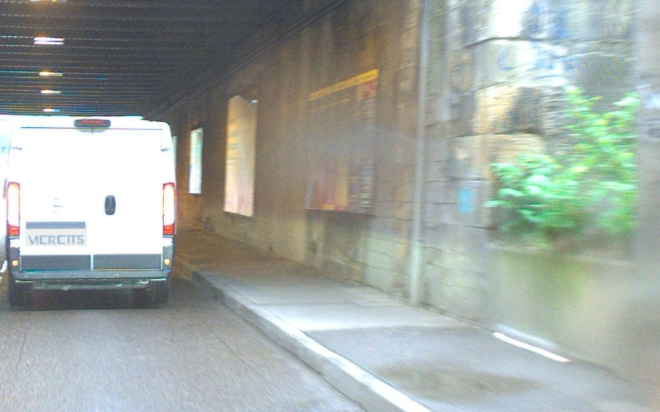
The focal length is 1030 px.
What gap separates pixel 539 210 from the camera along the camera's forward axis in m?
8.94

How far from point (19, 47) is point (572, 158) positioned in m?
18.2

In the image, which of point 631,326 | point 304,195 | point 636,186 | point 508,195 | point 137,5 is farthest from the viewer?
point 137,5

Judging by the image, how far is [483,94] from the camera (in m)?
10.3

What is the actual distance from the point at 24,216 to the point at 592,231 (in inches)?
245

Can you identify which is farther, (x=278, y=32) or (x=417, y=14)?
(x=278, y=32)

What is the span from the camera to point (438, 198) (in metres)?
11.3

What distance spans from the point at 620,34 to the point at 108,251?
600 centimetres

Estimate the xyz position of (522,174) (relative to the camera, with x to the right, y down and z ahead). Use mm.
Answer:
(1827, -294, 9943)

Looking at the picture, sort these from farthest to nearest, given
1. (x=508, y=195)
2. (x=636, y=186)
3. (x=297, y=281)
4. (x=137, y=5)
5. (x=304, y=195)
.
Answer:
(x=137, y=5) → (x=304, y=195) → (x=297, y=281) → (x=508, y=195) → (x=636, y=186)

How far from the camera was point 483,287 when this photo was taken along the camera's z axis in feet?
33.3

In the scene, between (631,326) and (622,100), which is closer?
(631,326)

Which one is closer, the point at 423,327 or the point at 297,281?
the point at 423,327

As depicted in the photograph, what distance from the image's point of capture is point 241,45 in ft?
78.4

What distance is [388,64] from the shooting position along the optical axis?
13123 mm

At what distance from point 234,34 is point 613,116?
13.4 meters

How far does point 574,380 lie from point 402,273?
4857mm

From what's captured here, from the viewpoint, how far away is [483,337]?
31.6 ft

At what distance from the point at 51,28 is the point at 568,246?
15021 mm

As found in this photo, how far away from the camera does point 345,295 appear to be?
13.1m

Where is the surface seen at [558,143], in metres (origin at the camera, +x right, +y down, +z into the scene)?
(2.20, -0.58, 10.09)

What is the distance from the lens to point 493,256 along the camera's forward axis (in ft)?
32.5

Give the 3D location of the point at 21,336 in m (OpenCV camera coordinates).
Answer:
(-3.21, 1.30, 10.56)
